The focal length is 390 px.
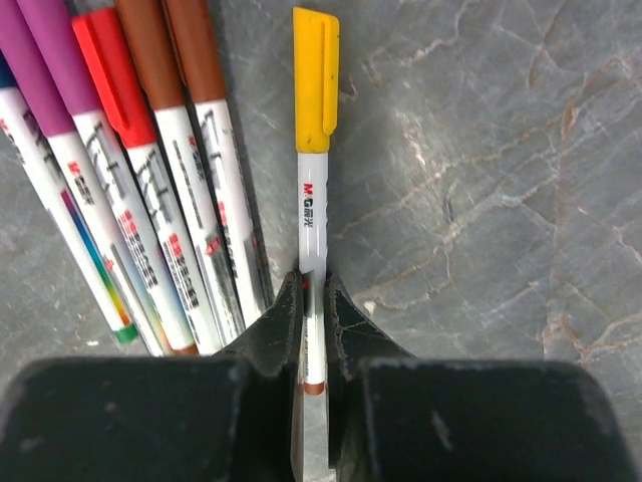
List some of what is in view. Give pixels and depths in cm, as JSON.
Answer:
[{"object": "desk", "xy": [502, 201], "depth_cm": 13.6}, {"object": "yellow-capped pen", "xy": [312, 216], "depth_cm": 13.0}]

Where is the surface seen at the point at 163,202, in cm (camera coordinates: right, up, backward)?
(-5.4, 1.4, -13.5)

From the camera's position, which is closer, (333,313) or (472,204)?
(333,313)

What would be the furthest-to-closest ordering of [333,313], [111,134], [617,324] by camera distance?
[617,324] → [111,134] → [333,313]

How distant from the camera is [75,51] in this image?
0.381 feet

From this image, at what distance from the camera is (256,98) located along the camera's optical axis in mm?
129

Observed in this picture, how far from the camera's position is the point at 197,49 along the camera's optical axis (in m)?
0.12

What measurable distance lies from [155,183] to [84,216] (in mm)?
30

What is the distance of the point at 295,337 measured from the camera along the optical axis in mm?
88

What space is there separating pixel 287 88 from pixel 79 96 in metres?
0.06

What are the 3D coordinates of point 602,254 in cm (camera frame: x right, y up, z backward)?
(10.2, -0.5, -14.1)

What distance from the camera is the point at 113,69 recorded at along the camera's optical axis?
117mm

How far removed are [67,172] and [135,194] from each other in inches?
0.90

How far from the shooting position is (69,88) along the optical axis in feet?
0.39

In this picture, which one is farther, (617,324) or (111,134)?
(617,324)

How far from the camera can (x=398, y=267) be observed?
0.15 meters

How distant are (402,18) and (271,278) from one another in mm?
100

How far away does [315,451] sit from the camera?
0.612 ft
